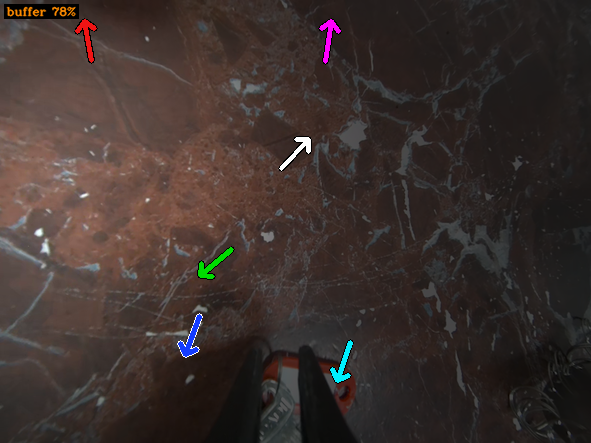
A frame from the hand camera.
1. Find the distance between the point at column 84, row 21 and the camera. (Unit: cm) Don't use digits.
Ten centimetres.
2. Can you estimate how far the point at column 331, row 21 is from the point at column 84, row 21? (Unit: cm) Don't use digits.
Thirteen centimetres.
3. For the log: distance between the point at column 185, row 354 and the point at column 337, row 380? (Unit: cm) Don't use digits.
Seven centimetres.
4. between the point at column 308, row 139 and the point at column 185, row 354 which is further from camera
The point at column 308, row 139.
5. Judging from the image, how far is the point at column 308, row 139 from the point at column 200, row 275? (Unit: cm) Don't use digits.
Nine centimetres.
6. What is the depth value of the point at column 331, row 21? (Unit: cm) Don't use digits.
Fifteen centimetres.
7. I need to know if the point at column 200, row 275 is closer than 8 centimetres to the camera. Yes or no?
No.
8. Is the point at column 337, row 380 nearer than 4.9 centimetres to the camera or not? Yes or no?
No.
